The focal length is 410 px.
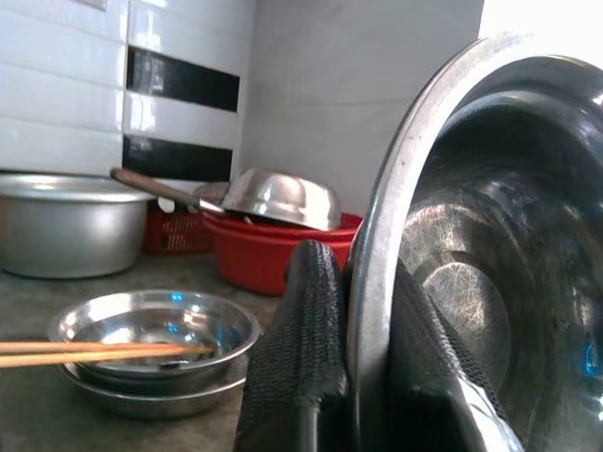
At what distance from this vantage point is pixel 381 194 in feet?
0.226

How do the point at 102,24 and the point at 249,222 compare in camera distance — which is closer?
the point at 249,222

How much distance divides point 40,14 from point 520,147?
2.940 ft

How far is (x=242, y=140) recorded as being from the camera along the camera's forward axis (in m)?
1.038

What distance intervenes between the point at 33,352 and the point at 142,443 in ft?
0.292

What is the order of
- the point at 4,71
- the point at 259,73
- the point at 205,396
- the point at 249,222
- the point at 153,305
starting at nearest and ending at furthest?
1. the point at 205,396
2. the point at 153,305
3. the point at 249,222
4. the point at 4,71
5. the point at 259,73

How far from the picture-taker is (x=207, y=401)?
11.50 inches

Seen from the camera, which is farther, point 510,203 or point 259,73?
point 259,73

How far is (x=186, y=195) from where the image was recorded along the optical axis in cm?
51.5

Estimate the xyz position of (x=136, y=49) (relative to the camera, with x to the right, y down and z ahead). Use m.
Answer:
(-0.346, -0.370, 0.848)

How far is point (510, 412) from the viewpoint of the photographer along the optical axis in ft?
0.466

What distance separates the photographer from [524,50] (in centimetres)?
8.7

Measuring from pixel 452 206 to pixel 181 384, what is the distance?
22.4 centimetres

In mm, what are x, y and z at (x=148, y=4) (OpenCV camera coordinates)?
(-320, -463, 844)

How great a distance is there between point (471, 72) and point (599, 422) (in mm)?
133

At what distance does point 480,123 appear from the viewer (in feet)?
0.393

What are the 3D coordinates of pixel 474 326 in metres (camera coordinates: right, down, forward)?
(0.062, 0.036, 0.143)

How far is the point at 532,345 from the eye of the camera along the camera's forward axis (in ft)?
0.494

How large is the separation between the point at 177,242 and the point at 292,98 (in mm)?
410

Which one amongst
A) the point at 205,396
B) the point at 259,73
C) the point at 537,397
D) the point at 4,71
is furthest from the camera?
the point at 259,73

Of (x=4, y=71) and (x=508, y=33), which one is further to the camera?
(x=4, y=71)

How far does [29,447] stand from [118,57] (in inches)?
30.76

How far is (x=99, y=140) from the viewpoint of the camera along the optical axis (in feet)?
2.755
